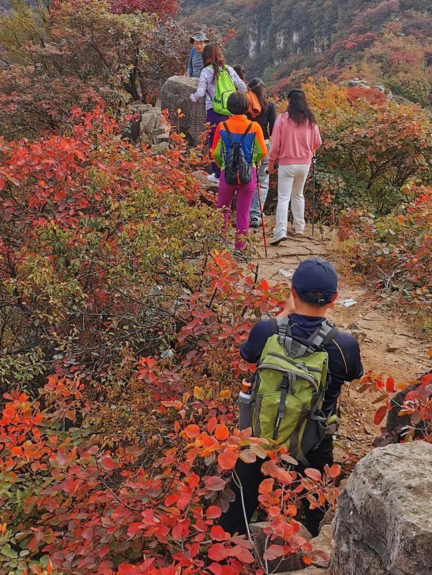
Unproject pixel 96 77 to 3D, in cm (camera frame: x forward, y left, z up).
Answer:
(1203, 246, 431)

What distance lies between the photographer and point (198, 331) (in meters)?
4.33

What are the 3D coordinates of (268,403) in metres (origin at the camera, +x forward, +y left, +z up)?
(2.85, -0.24, -0.54)

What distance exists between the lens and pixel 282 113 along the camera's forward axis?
279 inches

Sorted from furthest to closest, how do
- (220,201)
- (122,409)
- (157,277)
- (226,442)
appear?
(220,201)
(157,277)
(122,409)
(226,442)

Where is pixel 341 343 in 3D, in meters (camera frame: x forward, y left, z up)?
(2.90, -0.59, -0.26)

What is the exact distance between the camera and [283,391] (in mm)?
2807

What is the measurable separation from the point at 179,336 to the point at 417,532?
100 inches

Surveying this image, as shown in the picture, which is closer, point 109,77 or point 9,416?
point 9,416

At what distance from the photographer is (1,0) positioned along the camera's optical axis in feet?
206

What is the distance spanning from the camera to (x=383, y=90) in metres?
14.0

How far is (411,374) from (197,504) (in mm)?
2609

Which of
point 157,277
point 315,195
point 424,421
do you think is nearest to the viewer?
point 424,421

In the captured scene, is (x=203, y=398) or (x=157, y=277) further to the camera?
(x=157, y=277)

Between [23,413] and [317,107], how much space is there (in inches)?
343

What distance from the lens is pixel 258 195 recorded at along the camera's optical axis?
783 centimetres

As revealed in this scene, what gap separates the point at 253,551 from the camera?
9.47ft

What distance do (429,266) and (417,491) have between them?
15.4 ft

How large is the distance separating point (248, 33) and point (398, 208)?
5047cm

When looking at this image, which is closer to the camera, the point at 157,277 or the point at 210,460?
the point at 210,460

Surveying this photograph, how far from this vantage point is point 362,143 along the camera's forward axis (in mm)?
9210

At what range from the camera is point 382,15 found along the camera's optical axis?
37360 mm

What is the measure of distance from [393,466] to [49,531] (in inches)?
81.0
